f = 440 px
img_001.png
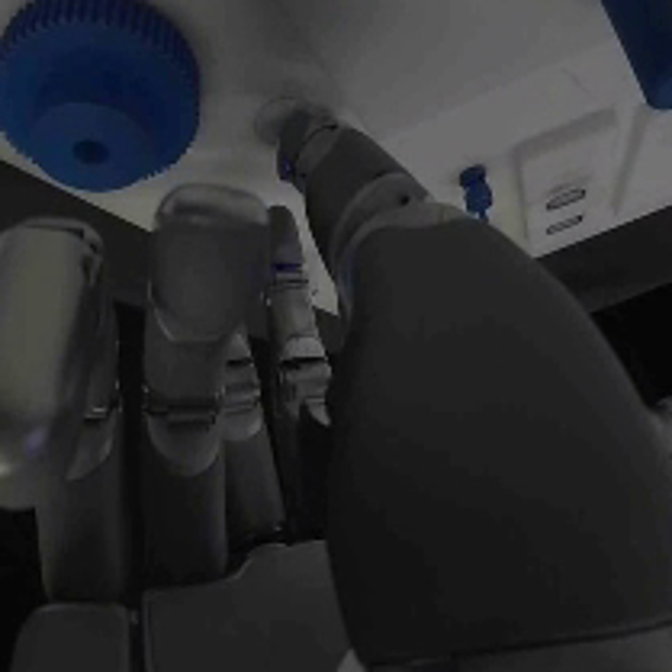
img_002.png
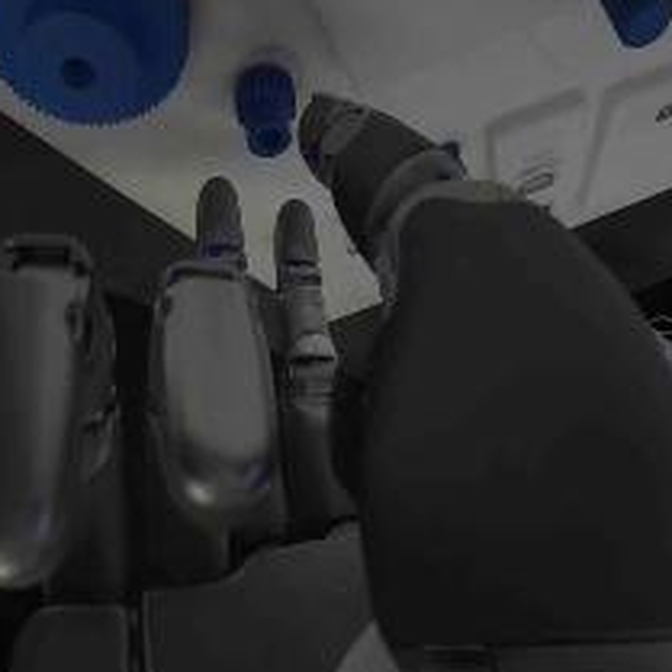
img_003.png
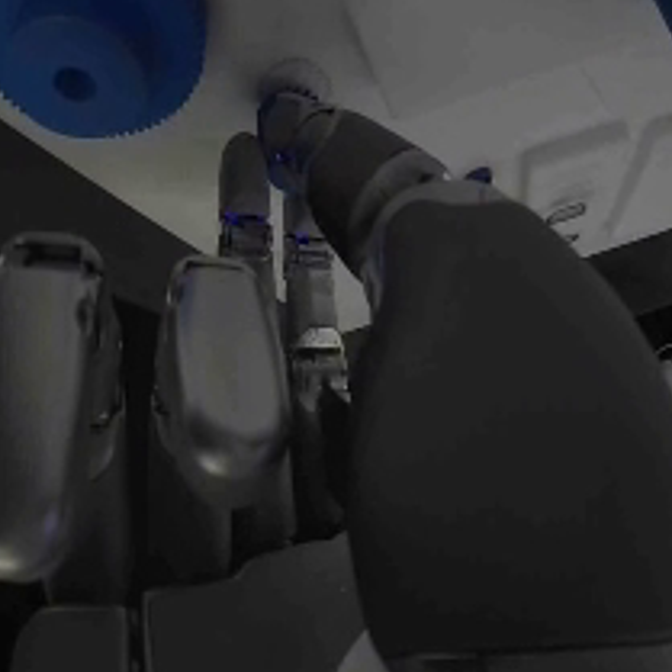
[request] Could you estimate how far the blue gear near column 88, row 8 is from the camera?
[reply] About 7.1 centimetres from the camera.
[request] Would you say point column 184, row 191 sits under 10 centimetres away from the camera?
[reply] no
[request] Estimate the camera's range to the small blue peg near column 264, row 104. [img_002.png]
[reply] The camera is 13.5 centimetres from the small blue peg near column 264, row 104.
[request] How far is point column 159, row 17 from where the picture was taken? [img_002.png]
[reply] It's about 10.0 centimetres away.
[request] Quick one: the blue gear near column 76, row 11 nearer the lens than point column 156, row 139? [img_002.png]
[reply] yes
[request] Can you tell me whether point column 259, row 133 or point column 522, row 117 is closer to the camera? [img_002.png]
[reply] point column 259, row 133
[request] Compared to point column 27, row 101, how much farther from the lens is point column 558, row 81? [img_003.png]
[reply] Looks like 5.0 centimetres.
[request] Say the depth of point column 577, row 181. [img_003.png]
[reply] Point column 577, row 181 sits about 18.7 centimetres away.
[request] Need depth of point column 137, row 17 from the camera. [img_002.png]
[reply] Estimated at 9.7 centimetres.
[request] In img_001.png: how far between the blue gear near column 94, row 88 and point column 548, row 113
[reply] approx 17.3 centimetres
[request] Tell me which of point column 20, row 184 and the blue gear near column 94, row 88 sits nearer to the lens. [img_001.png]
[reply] Should be the blue gear near column 94, row 88.
